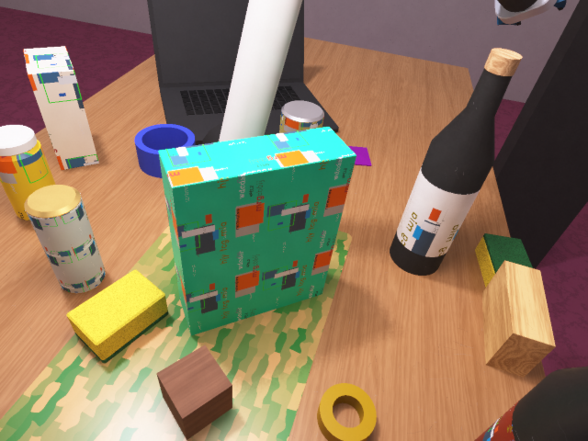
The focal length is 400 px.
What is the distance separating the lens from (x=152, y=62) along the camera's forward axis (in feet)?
3.355

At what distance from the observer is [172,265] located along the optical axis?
538mm

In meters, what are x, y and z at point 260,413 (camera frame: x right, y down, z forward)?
(-0.034, 0.198, 0.407)

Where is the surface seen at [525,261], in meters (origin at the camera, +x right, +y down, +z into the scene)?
(0.327, 0.058, 0.562)

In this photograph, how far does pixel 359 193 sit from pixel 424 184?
0.214 metres

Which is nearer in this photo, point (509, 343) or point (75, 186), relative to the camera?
point (509, 343)

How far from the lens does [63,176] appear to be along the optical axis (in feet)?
2.136

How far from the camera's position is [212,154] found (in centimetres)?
35.5

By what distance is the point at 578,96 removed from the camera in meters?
1.374

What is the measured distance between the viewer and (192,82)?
91.2 cm

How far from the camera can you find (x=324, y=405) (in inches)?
15.82

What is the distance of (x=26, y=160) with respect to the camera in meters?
0.508

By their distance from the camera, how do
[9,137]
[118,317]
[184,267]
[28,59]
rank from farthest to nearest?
[28,59], [9,137], [118,317], [184,267]

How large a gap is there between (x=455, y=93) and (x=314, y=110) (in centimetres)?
59.0

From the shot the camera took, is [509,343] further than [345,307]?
No

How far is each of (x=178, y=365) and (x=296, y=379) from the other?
0.131 m

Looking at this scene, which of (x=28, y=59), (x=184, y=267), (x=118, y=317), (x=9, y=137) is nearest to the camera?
(x=184, y=267)

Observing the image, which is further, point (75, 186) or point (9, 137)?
point (75, 186)

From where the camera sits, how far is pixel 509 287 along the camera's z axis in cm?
47.9

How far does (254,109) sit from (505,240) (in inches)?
16.28

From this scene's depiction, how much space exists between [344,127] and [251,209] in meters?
0.561

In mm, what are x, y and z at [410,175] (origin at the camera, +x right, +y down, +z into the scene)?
(222, -85, 760)

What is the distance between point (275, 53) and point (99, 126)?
1.616 ft
